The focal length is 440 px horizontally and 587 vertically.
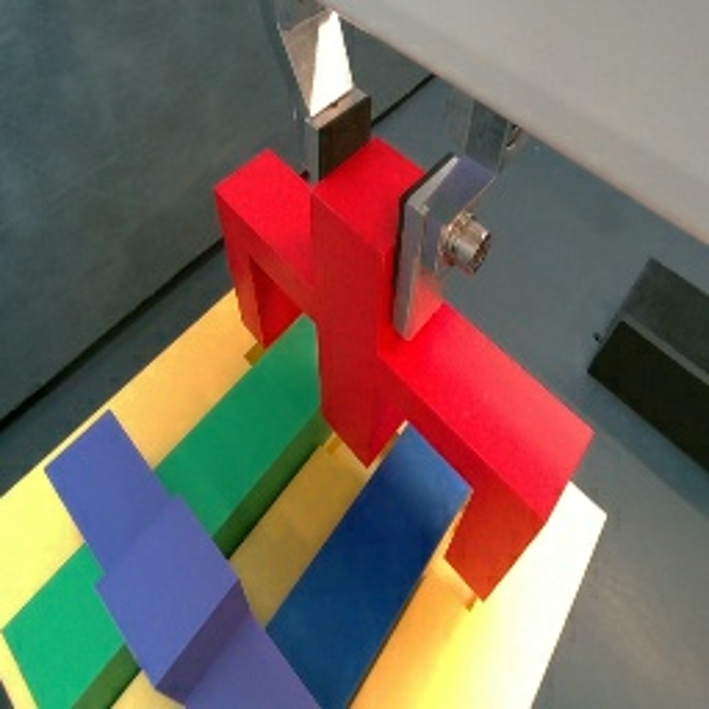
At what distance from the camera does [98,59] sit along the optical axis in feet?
1.000

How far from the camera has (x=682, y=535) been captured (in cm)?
28.2

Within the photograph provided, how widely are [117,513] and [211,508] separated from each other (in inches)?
1.45

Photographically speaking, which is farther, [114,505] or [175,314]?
[175,314]

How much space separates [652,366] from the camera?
29.7 cm

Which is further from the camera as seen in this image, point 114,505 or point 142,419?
point 142,419

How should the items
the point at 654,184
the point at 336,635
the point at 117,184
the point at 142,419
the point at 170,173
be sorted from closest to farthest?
the point at 654,184 < the point at 336,635 < the point at 142,419 < the point at 117,184 < the point at 170,173

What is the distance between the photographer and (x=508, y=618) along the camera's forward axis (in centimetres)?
20.1

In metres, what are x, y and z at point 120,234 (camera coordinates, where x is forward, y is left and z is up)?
(0.318, 0.167, 0.069)

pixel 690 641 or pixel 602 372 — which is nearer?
pixel 690 641

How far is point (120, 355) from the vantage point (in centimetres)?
31.7

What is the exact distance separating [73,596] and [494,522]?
15.9cm

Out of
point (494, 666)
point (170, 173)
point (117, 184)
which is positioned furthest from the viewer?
point (170, 173)

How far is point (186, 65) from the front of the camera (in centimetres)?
34.1

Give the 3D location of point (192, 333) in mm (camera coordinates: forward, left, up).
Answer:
(262, 93, 11)

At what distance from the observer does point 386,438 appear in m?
0.196

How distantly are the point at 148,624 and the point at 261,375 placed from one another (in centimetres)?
10.8

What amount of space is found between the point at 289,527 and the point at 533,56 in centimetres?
18.7

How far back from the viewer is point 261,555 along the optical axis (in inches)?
8.13

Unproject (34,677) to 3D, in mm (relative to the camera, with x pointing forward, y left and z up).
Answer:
(155, 112, -86)

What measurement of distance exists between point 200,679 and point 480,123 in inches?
6.03

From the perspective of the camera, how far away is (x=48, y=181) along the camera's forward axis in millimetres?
291

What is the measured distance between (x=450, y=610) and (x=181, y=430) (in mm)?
153
